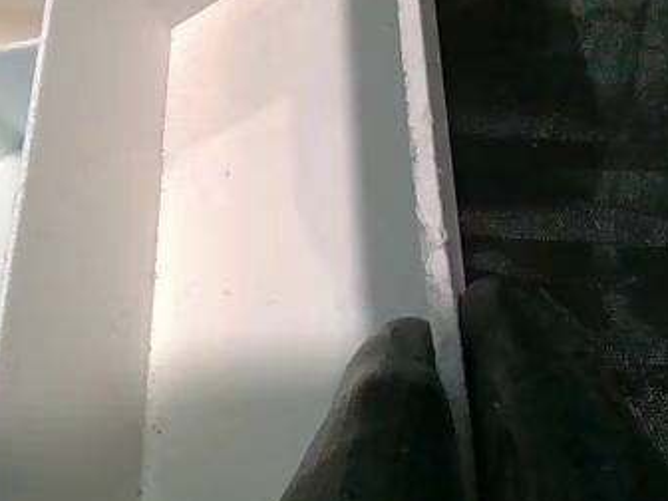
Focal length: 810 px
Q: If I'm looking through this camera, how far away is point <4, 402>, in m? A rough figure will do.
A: Somewhere near 0.12 m.
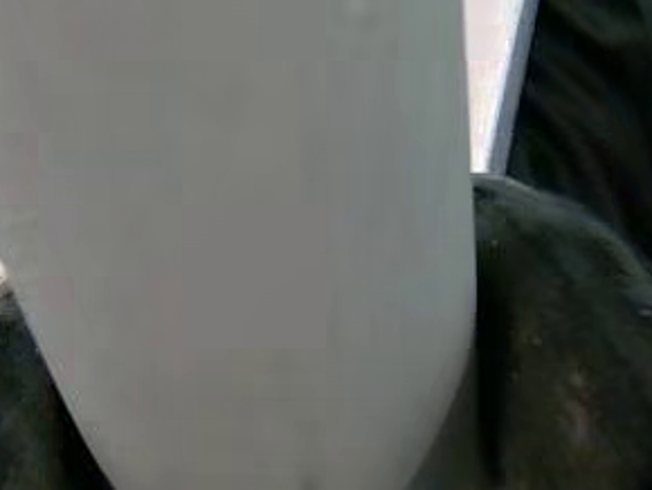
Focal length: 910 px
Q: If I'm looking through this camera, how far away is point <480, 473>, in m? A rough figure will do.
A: Somewhere near 0.08 m.
